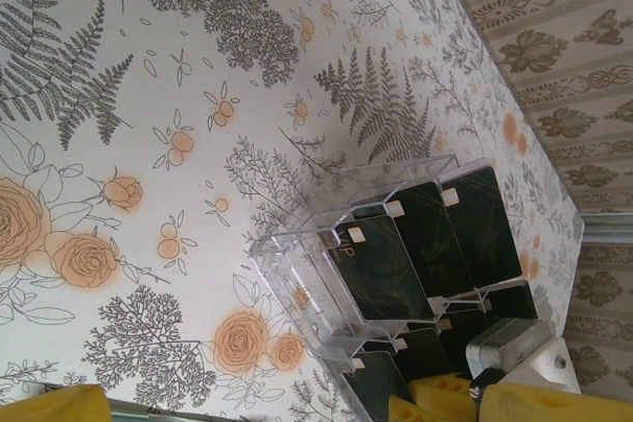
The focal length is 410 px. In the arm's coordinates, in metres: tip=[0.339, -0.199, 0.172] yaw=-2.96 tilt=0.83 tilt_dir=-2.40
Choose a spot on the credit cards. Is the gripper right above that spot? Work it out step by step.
Credit cards: at (382, 272)
Where the gripper would land: (103, 309)
Error right in the image ≈ 0.167 m
Error up in the image ≈ 0.009 m
Image right, in the arm's axes = (cos(yaw), sin(yaw)) = (cos(-2.96), sin(-2.96)) = (-0.984, -0.181)
Image up, in the arm's axes = (-sin(yaw), cos(yaw)) = (0.181, -0.984)
Move = error right * image right + error up * image up = 0.167 * (-0.984, -0.181) + 0.009 * (0.181, -0.984) = (-0.163, -0.039) m
Target = tip + move = (0.339, -0.199) + (-0.163, -0.039) = (0.176, -0.238) m
Distance to move = sqrt((-0.163)^2 + (-0.039)^2) = 0.168 m
Lined up (within 0.02 m)? 0.168 >= 0.02, so no
